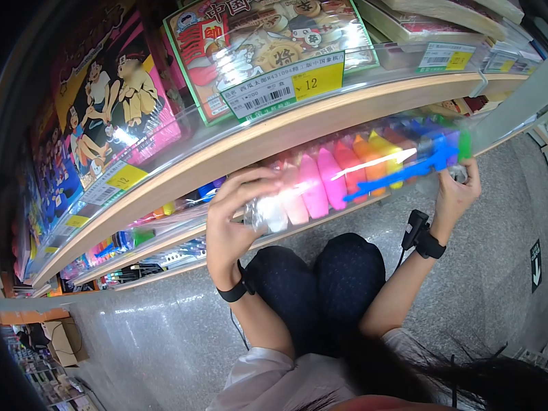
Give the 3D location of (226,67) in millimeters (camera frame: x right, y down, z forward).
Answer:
(-34, -92, 117)

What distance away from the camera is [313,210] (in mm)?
209

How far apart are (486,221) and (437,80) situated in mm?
851

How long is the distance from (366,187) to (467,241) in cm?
76.0

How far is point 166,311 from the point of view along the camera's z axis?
74.5 cm

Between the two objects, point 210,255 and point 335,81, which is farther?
point 210,255

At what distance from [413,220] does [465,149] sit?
0.532 feet

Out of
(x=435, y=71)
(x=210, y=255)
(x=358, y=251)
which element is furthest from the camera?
(x=358, y=251)

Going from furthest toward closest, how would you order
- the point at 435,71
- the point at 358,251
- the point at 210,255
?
the point at 358,251 > the point at 210,255 > the point at 435,71

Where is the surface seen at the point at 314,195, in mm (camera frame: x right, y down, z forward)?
(39, -10, 203)

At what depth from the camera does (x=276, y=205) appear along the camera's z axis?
0.693 feet

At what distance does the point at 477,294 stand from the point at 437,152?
2.830 ft

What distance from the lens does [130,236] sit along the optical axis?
1.163 feet

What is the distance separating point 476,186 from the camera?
0.180m

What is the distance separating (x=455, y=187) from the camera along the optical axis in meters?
0.205

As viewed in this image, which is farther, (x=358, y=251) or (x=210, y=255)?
(x=358, y=251)

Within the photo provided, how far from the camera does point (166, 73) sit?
0.125 meters

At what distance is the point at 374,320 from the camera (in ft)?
0.940

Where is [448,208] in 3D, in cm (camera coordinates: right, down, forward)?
(24.2, 0.5, 21.7)

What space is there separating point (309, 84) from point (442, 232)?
27.6 cm

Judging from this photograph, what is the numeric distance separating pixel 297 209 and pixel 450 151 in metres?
0.190

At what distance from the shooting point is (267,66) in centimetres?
11.7
